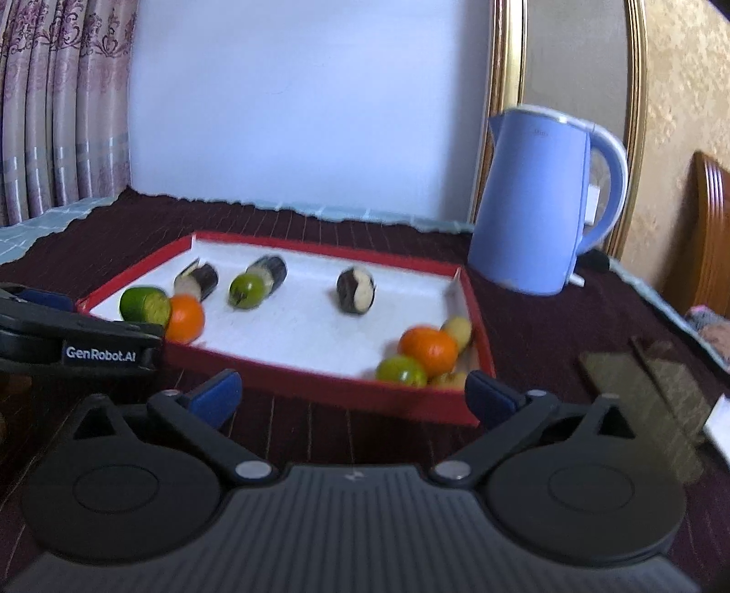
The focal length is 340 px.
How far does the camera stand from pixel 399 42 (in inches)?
27.15

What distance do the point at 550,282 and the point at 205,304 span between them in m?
0.41

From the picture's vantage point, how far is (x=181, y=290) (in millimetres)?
287

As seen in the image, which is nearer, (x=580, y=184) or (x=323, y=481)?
(x=323, y=481)

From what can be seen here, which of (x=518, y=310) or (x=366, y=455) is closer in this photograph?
(x=366, y=455)

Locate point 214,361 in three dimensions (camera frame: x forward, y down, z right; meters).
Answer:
(0.199, 0.044, -0.088)

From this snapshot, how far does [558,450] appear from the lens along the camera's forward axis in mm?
55

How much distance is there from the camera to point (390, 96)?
759 millimetres

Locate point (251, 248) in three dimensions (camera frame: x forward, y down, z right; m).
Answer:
(0.371, -0.048, -0.116)

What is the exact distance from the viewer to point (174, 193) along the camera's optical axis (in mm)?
1028

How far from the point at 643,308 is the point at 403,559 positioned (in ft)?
1.81

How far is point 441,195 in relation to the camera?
0.84 metres

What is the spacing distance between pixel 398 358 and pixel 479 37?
2.771 ft

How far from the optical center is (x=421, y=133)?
783 millimetres

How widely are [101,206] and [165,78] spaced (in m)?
0.59

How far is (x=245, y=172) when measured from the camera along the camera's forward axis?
943 millimetres

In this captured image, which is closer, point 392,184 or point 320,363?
point 320,363

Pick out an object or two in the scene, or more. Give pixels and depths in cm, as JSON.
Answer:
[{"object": "red-rimmed white tray", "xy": [319, 388], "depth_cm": 19.2}, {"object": "blue electric kettle", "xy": [542, 200], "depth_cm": 35.6}, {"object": "green round fruit", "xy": [246, 289], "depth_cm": 28.5}, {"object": "orange", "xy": [184, 316], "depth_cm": 23.1}]
